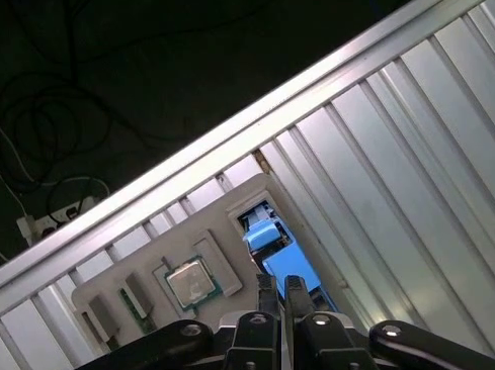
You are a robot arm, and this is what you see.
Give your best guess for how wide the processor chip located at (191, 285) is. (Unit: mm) 33 millimetres
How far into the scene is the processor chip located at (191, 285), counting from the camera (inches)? 13.4 inches
